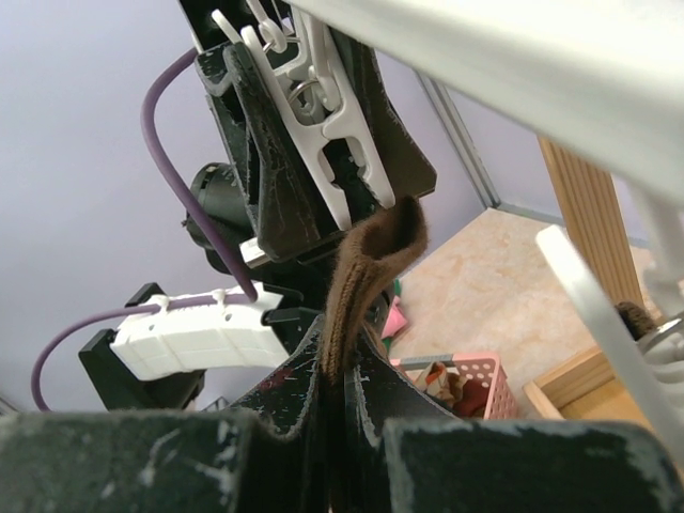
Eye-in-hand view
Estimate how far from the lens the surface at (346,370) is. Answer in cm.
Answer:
9.8 cm
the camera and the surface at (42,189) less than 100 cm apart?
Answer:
yes
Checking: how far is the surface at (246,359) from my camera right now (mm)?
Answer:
353 mm
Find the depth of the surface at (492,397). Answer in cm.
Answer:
49.6 cm
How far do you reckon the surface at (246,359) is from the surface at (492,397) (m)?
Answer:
0.286 m
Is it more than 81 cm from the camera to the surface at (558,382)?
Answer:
no
